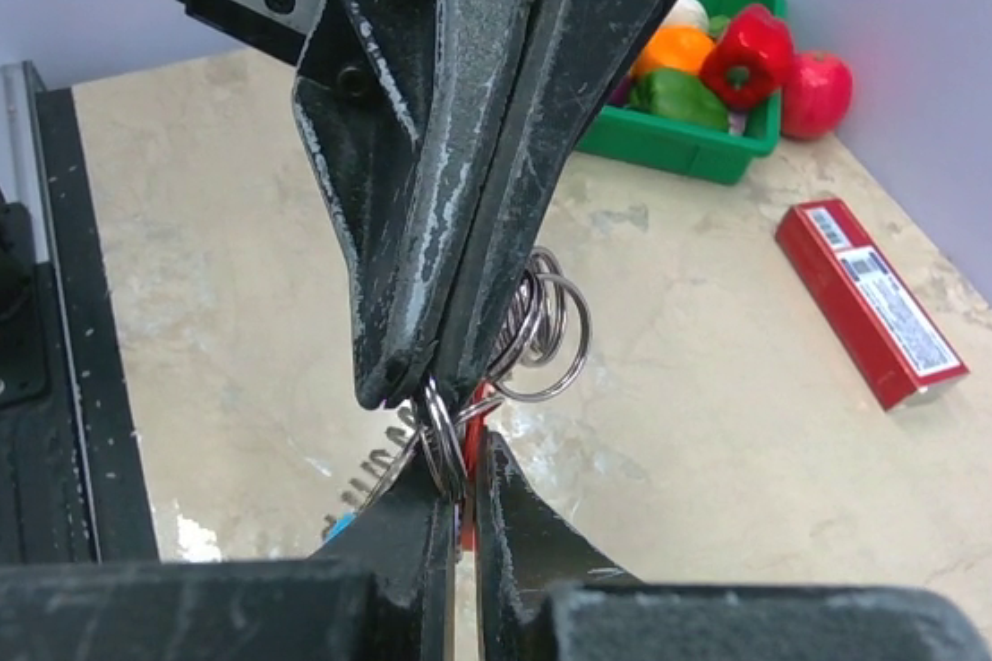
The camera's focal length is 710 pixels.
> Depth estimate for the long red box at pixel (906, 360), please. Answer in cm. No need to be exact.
Depth: 53 cm.
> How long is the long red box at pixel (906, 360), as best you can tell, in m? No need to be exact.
It's about 0.19 m long.
